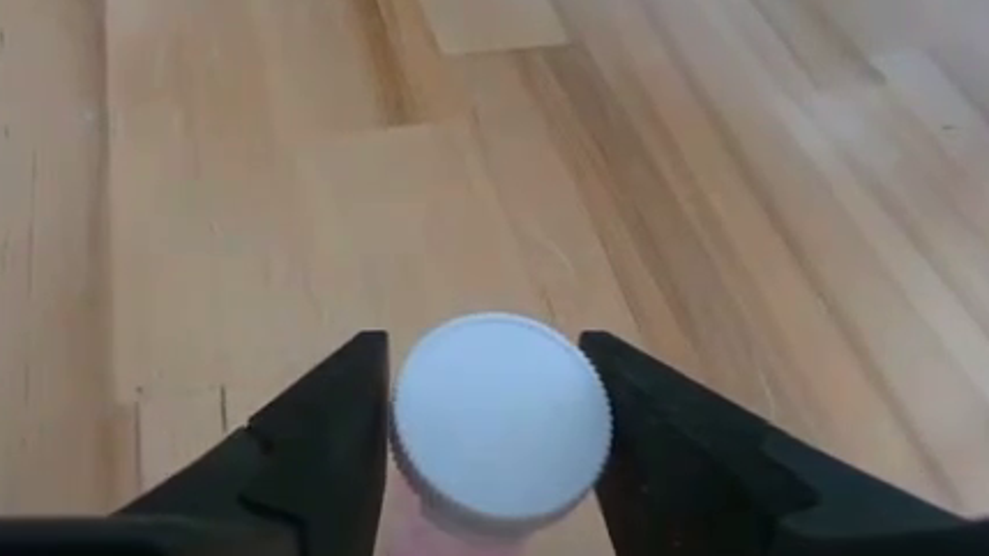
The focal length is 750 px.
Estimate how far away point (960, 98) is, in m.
0.23
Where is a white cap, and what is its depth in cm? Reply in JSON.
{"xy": [501, 409], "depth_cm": 8.7}
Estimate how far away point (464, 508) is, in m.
0.08
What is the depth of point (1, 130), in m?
0.19
